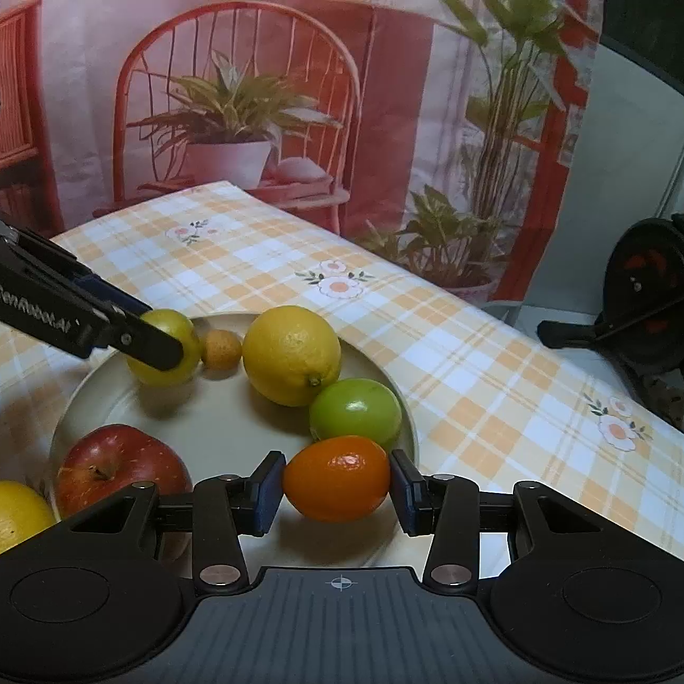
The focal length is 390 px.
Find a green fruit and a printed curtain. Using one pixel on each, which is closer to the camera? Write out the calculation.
Green fruit: pixel (355, 410), depth ≈ 18.6 cm
Printed curtain: pixel (259, 105), depth ≈ 51.7 cm
Comparison: 18.6 < 51.7
Closer: green fruit
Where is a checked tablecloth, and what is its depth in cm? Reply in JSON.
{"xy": [486, 369], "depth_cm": 28.5}
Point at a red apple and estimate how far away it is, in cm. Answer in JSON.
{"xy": [120, 465], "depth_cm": 13.1}
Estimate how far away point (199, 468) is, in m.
0.199
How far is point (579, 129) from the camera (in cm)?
61.2
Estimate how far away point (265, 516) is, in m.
0.105
